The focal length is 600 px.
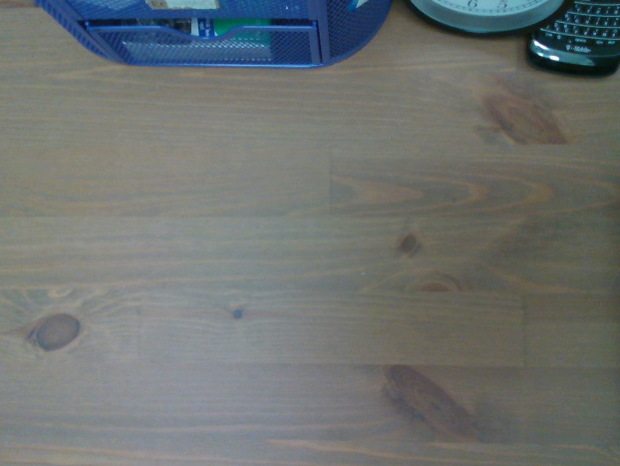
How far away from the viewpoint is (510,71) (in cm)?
38.6

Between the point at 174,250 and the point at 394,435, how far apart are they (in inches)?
7.03

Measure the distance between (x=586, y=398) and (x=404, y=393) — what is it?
109 millimetres

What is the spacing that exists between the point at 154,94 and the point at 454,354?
0.25m

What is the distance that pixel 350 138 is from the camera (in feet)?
1.27

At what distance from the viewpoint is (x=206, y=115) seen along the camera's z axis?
1.293ft

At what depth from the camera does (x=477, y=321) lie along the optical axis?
1.231 feet

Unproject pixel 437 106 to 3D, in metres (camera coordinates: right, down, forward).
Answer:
(0.081, -0.081, 0.387)

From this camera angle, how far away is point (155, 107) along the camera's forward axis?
1.300 feet

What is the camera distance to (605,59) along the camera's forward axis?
14.73 inches

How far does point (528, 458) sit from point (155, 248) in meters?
0.26

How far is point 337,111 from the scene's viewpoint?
1.279ft

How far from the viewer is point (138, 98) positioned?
39.7 centimetres

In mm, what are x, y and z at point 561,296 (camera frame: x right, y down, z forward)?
(154, 39, 374)
